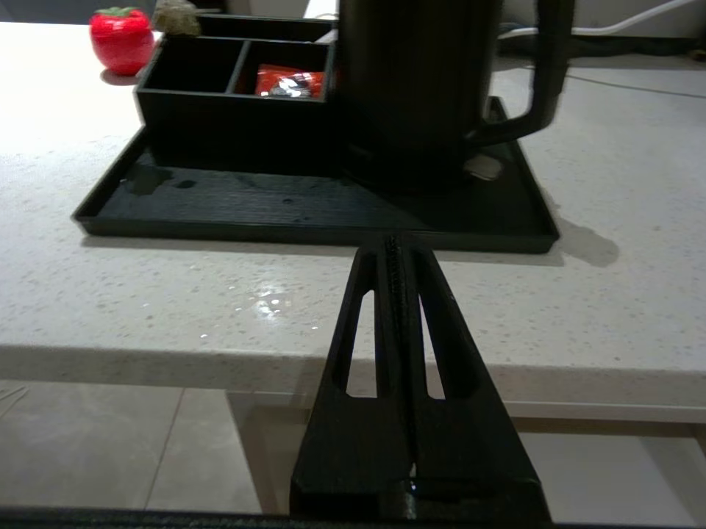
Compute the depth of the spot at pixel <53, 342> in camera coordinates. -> 28.3 cm
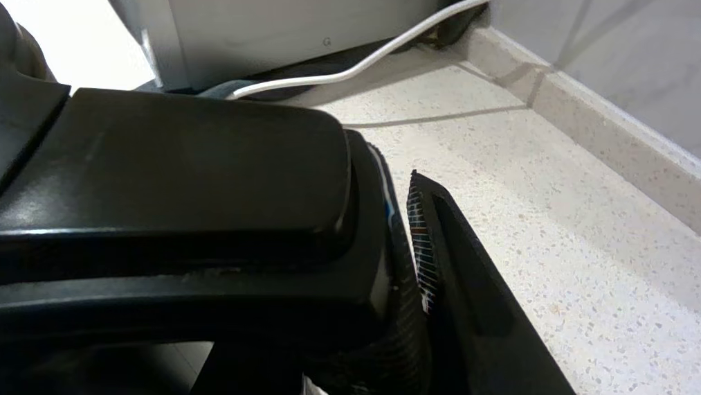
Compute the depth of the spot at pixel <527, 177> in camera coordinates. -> 42.4 cm
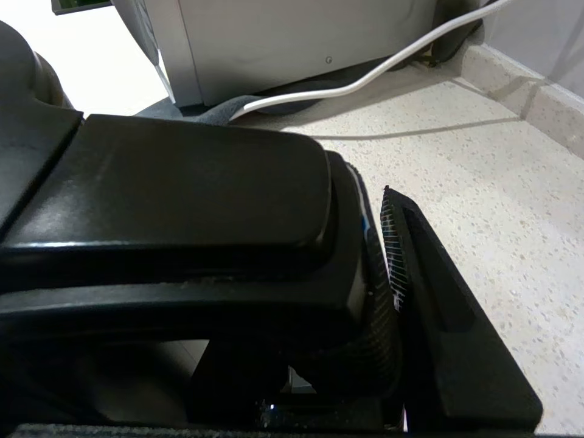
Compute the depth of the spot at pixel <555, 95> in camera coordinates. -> 38.9 cm
